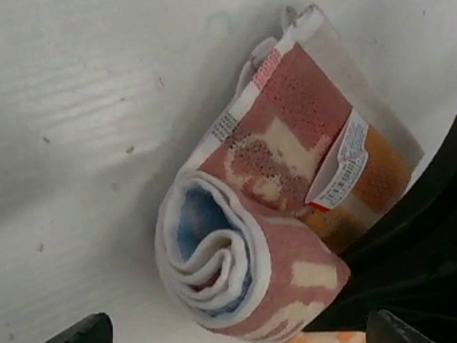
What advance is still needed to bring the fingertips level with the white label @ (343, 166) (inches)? 4.1 in along the approach axis.
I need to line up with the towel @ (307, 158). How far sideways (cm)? 2.6 cm to the right to line up with the towel @ (307, 158).
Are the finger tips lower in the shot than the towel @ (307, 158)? Yes.
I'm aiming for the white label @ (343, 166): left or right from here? Right, no doubt.
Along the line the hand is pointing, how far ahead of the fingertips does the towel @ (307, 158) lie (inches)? Still 4.0 in.
